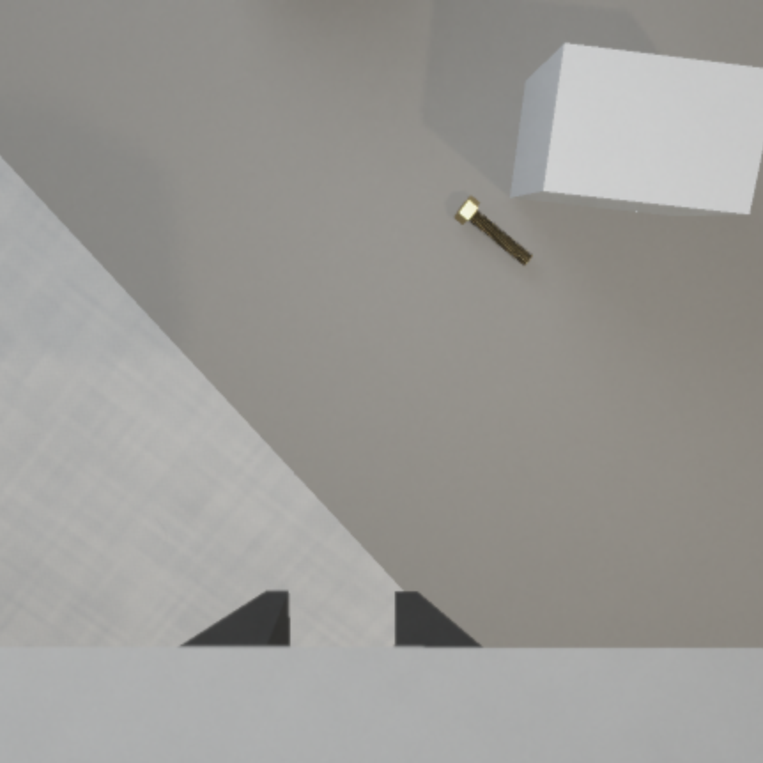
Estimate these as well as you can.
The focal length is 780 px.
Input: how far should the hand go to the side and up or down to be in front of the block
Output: right 88 millimetres, up 110 millimetres
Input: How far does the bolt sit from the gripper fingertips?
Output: 175 millimetres
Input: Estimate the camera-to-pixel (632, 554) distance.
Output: 341 millimetres
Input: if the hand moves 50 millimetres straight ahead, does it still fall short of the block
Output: yes
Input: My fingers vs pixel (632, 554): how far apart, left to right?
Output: right 117 millimetres
